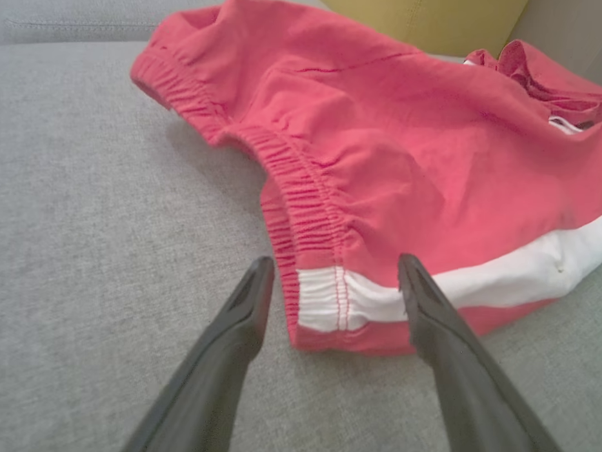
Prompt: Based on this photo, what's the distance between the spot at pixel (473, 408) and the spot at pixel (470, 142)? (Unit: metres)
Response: 0.183 metres.

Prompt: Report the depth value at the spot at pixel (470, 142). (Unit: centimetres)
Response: 19.6 centimetres.

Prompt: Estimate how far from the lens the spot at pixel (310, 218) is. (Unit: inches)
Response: 4.4 inches.

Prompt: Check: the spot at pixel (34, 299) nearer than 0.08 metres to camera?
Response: Nope.

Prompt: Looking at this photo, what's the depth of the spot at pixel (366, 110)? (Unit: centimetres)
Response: 20.4 centimetres.

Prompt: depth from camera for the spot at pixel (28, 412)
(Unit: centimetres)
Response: 9.9 centimetres.

